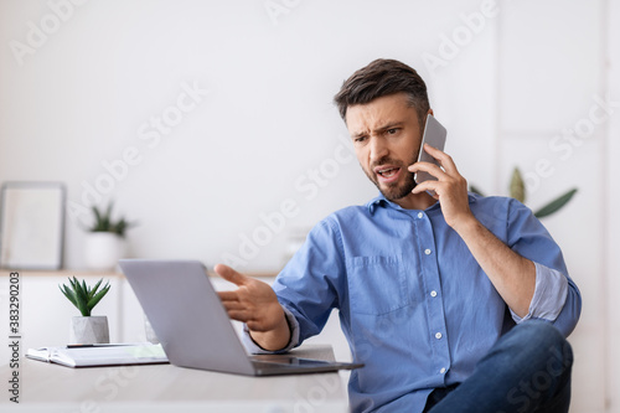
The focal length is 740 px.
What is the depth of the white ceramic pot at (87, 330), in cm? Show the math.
Opposite edges: (69, 331), (109, 331)
Physical size across the line of sight: about 8.9 cm
Size in pixels = 109 - 69 = 40 px
Depth = focal length * physical size / size in pixels = 740 * 8.9 / 40 = 164.7 cm
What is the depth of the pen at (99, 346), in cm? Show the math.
Opposite edges: (66, 346), (132, 344)
Physical size across the line of sight: about 13.7 cm
Size in pixels = sqrt((132 - 66)^2 + (346 - 344)^2) = 66 px
Depth = focal length * physical size / size in pixels = 740 * 13.7 / 66 = 153.6 cm
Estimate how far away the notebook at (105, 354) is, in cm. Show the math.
Opposite edges: (26, 357), (164, 352)
Physical size across the line of sight: about 26.4 cm
Size in pixels = sqrt((164 - 26)^2 + (357 - 352)^2) = 138 px
Depth = focal length * physical size / size in pixels = 740 * 26.4 / 138 = 141.6 cm
